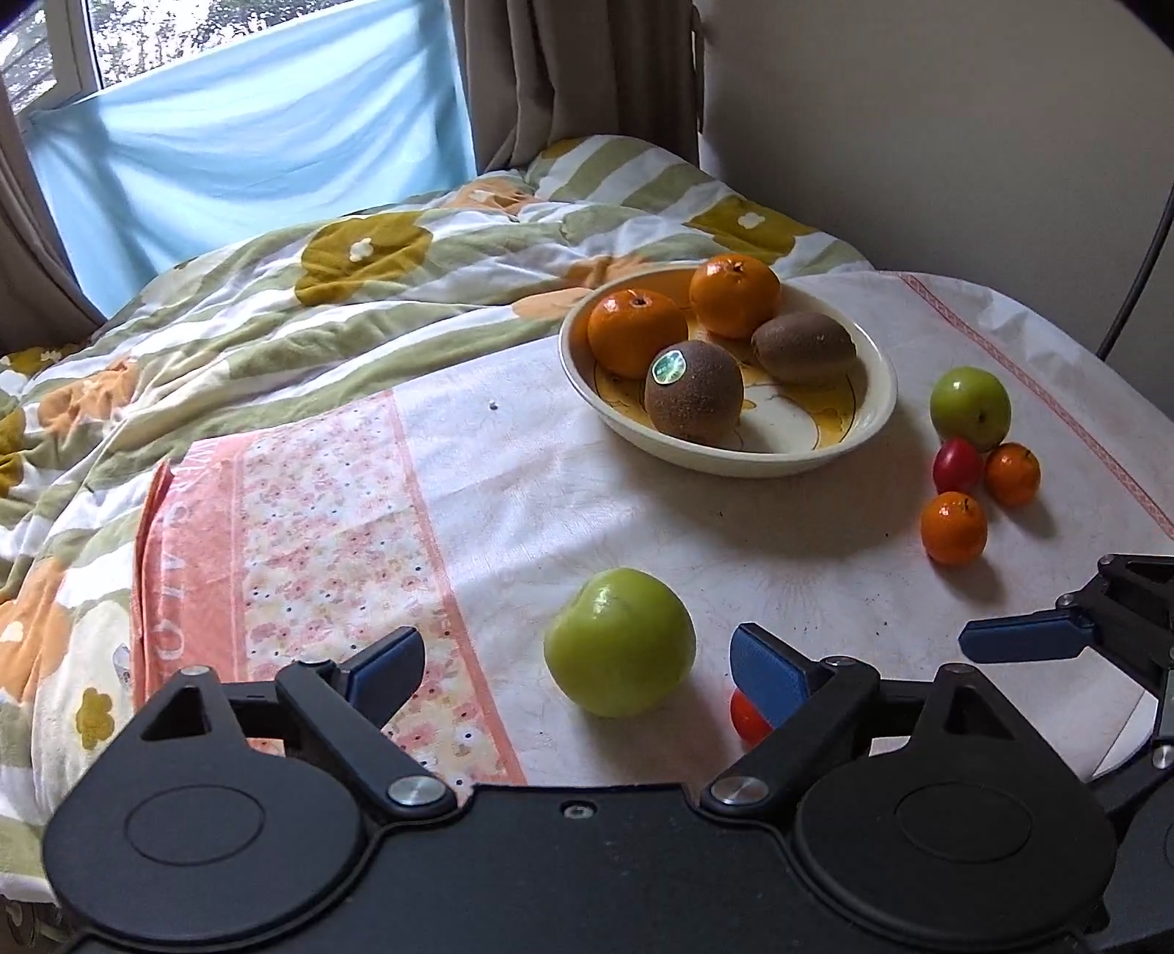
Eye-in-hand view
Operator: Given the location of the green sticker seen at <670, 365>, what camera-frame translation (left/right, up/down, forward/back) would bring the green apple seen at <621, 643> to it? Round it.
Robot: right by 3 centimeters / up by 12 centimeters / forward by 9 centimeters
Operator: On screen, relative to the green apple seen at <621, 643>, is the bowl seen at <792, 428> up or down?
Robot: up
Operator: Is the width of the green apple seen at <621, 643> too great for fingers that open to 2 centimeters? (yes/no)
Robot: yes
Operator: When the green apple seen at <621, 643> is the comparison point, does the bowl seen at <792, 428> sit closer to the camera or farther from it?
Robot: farther
